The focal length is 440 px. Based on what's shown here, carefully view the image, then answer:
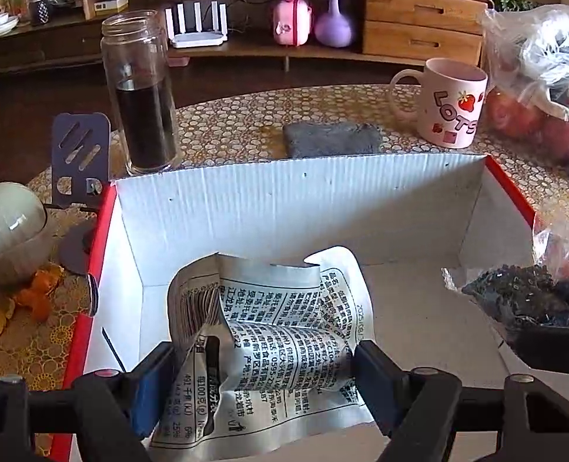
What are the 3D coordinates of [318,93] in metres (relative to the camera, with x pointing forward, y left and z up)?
(0.621, -0.051, 0.200)

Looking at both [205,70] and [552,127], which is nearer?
[552,127]

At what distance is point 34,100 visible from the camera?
5.875 feet

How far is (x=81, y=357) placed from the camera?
180 mm

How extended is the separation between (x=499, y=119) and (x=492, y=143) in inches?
1.36

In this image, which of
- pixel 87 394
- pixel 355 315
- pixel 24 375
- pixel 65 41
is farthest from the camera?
pixel 65 41

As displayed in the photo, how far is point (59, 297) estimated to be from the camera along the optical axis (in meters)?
0.333

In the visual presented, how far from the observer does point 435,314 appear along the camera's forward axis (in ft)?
1.065

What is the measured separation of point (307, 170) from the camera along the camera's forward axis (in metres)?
0.295

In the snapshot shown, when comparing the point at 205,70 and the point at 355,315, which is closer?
the point at 355,315

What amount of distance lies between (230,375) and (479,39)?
5.997ft

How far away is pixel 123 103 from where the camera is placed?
402mm

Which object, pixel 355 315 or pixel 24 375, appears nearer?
pixel 355 315

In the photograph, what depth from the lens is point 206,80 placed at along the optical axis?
5.892 feet

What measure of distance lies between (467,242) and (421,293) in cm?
6.0

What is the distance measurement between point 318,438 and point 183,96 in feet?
5.410

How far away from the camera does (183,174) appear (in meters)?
0.283

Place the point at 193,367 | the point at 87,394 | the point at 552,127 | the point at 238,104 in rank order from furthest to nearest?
the point at 238,104 → the point at 552,127 → the point at 193,367 → the point at 87,394

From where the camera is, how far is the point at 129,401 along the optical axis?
9.4 centimetres

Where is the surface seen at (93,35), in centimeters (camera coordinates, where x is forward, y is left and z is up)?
(163.8, 80.9, 84.9)

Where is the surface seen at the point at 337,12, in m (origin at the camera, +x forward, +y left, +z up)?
(1.583, -0.213, 0.864)

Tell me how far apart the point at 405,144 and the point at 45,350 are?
0.444 metres

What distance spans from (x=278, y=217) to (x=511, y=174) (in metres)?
0.327
